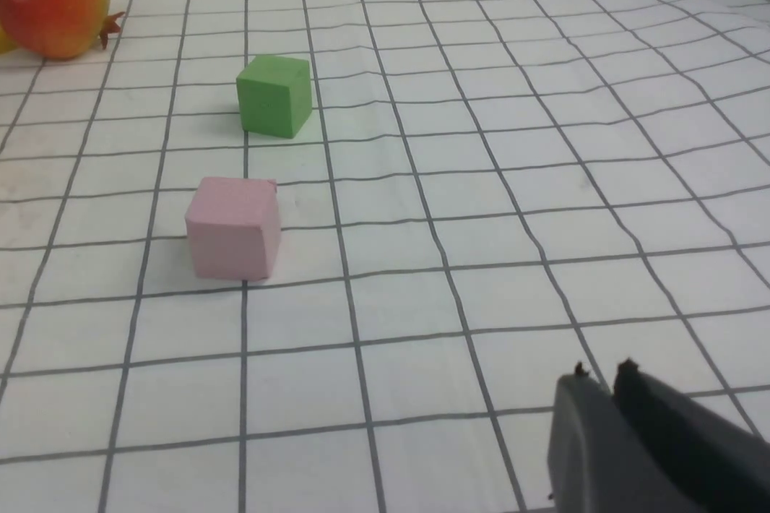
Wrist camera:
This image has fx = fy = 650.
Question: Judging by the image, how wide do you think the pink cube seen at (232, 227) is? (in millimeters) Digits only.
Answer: 44

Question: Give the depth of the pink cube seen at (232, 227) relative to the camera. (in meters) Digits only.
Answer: 0.28

